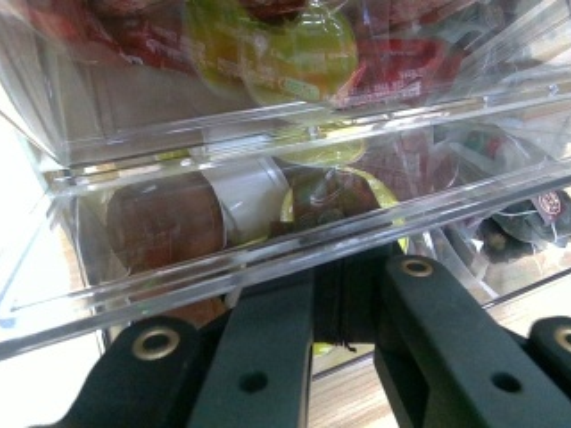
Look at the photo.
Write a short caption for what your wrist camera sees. Gripper reaching into a clear snack bin
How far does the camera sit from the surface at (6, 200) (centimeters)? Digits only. 25.0
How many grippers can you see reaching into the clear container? One gripper
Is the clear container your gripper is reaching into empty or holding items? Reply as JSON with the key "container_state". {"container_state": "holding items"}
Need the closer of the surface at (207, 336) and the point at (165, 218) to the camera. surface at (207, 336)
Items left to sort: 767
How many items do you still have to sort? 767 items
